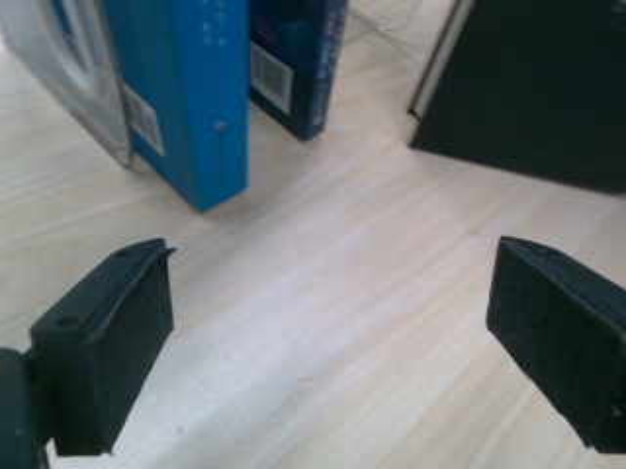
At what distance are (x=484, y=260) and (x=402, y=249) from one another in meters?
0.044

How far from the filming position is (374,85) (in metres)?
0.295

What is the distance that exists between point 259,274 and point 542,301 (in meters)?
0.125

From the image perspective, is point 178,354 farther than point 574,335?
Yes

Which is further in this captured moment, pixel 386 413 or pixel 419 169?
pixel 419 169

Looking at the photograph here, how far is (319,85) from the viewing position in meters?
0.208

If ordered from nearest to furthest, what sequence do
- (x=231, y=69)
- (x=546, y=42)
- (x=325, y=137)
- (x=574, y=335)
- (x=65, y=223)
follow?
(x=574, y=335) < (x=231, y=69) < (x=65, y=223) < (x=546, y=42) < (x=325, y=137)

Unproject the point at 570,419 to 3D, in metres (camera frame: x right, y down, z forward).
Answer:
(0.045, 0.032, 0.077)

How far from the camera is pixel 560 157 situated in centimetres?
25.7

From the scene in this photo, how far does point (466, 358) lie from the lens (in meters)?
0.186

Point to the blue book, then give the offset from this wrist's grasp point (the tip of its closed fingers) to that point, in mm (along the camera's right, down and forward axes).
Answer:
(188, 88), offset (-46, -56, 28)

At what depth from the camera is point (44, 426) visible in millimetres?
58

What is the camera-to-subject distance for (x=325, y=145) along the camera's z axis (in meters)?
0.247

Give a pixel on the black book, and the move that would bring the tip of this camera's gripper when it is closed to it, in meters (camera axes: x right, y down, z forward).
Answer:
[580,88], offset (0.133, -0.082, 0.112)

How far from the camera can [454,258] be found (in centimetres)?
21.8

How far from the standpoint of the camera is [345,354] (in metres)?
0.174

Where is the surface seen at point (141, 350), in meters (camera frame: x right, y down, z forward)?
(-0.032, 0.022, 0.078)

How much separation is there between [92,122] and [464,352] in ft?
0.676

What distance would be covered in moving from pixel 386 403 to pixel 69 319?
13.4cm
